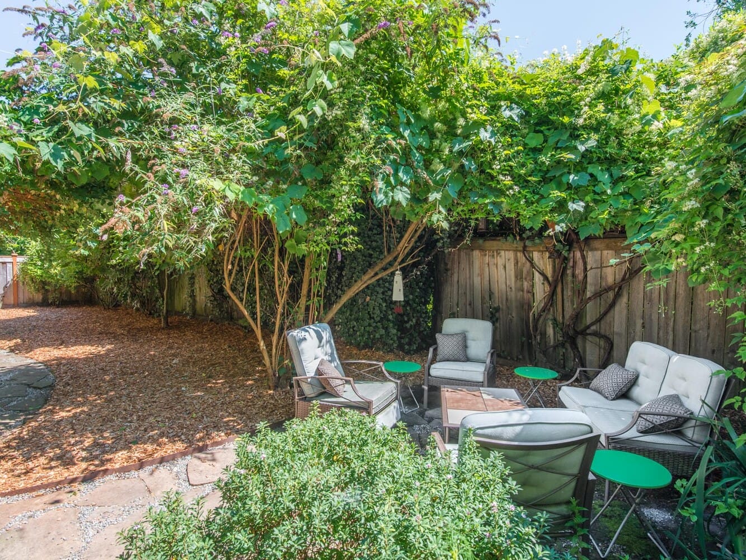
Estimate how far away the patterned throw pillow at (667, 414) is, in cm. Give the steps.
Edges: (636, 422), (692, 412)
Actual size ~ 37.9 cm
Apparent size = sqrt((692 - 636)**2 + (422 - 412)**2) = 57 px
Focal length ~ 400 px
Depth = focal length * actual size / apparent size = 400 * 37.9 / 57 = 266.0 cm
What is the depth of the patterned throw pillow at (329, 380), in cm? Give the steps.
Edges: (320, 360), (342, 396)
Actual size ~ 35.6 cm
Apparent size = sqrt((342 - 320)**2 + (396 - 360)**2) = 42 px
Depth = focal length * actual size / apparent size = 400 * 35.6 / 42 = 339.0 cm
